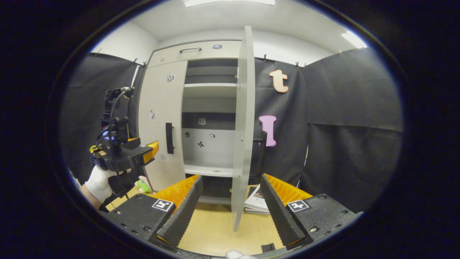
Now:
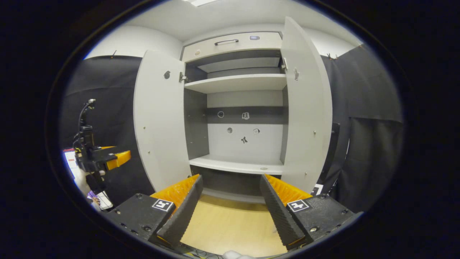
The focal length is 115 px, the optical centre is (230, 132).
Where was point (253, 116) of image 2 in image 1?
[209, 122]
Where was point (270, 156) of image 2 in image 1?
[223, 159]
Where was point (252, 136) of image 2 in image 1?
[207, 140]
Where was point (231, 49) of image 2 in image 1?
[193, 58]
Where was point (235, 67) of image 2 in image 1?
[197, 74]
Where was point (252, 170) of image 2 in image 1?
[206, 172]
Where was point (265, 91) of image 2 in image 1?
[222, 98]
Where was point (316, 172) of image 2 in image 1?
[243, 174]
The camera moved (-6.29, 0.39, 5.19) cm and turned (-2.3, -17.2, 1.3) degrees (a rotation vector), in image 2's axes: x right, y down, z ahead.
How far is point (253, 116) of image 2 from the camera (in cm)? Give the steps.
In image 1: (209, 122)
Lens distortion: small
Corrected for the turn = (209, 122) rotated by (2.3, 17.2, -1.3) degrees = (244, 117)
Disparity in x = 244 − 253 = -9 px, too small to triangulate
Depth by eye ≈ 74.7 cm
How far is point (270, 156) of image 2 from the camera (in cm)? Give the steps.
In image 1: (223, 159)
Lens distortion: too large to triangulate
Depth by eye ≈ 77.5 cm
